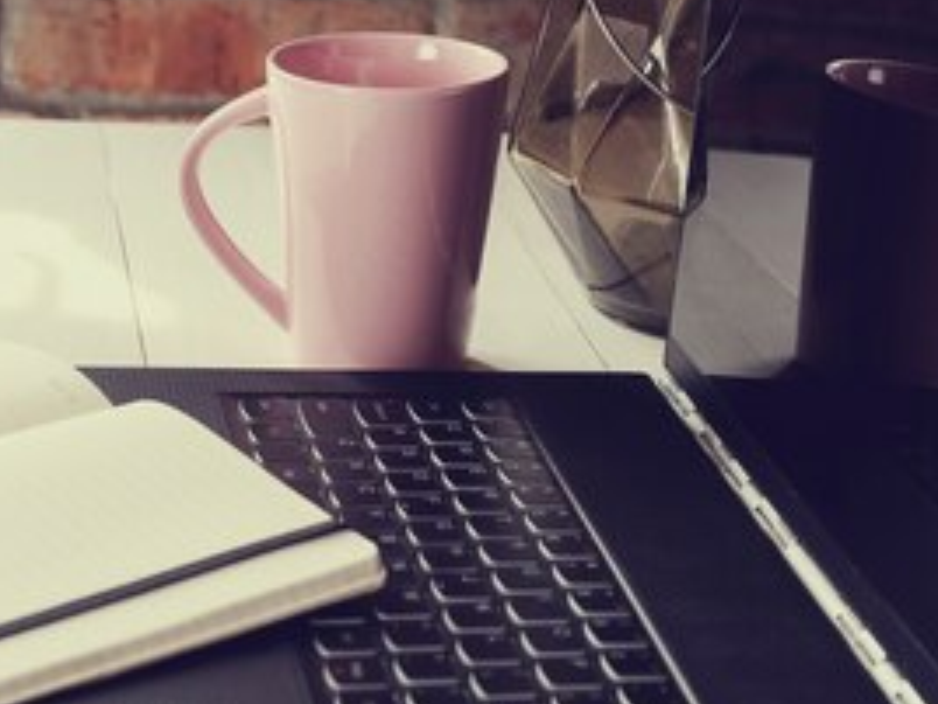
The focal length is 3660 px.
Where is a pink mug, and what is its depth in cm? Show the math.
Location: (369, 194)
Opposite edges: (358, 369), (383, 33)
Span in the image = sqrt((383 - 358)^2 + (369 - 33)^2) = 337 px
Actual span ≈ 11.3 cm
Depth = focal length * actual span / span in the image = 3660 * 11.3 / 337 = 122.7 cm
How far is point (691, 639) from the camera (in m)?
1.047
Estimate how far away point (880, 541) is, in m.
1.074
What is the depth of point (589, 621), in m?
1.053
